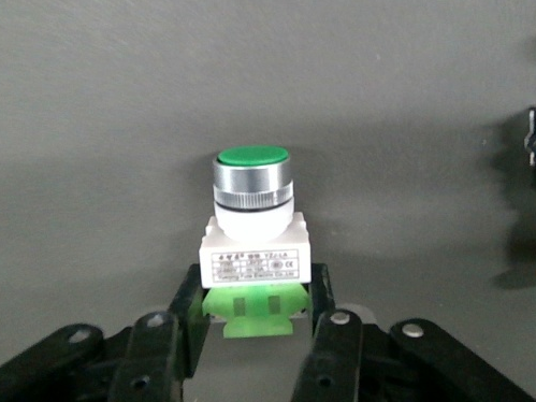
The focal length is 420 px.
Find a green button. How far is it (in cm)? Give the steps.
Location: (245, 155)
Edges: (218, 156), (288, 156)
Span in the image = 288 - 218 = 70 px
True span ≈ 2.5 cm
Distance from the camera = focal length × true span / span in the image = 420 × 2.5 / 70 = 15.0 cm
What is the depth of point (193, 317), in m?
0.13
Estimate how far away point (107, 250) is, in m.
0.17
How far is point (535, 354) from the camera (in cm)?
19.5
